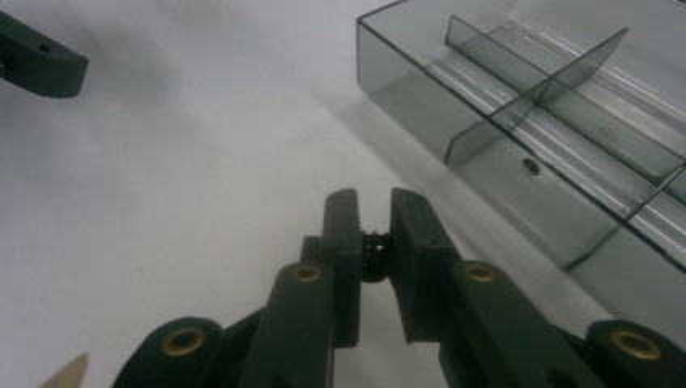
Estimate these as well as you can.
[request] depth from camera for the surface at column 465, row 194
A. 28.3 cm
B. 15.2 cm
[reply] B
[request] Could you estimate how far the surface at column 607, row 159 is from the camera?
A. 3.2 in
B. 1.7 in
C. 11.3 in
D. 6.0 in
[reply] D
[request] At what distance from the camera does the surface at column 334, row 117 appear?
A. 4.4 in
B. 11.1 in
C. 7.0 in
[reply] C
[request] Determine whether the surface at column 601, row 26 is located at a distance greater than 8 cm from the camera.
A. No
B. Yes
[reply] B
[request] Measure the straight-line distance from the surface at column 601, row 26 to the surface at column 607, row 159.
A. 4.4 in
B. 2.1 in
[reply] A
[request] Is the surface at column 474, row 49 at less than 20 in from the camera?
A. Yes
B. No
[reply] A
